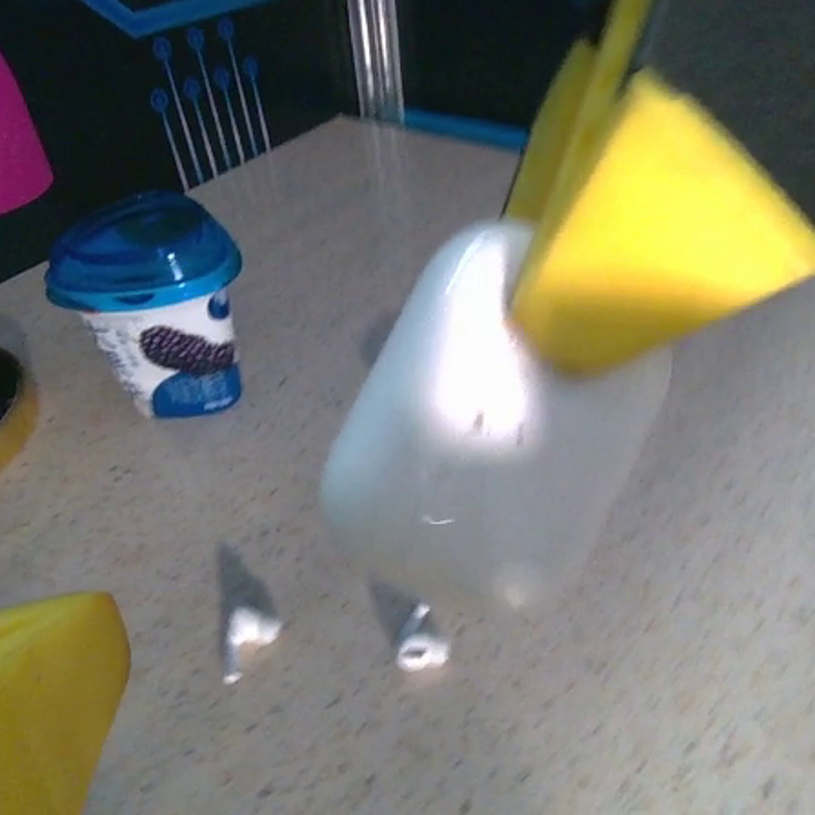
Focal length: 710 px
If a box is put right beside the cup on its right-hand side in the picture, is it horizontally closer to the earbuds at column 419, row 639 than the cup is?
yes
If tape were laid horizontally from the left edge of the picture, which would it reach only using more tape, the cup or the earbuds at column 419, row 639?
the earbuds
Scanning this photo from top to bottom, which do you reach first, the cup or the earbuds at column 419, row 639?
the cup
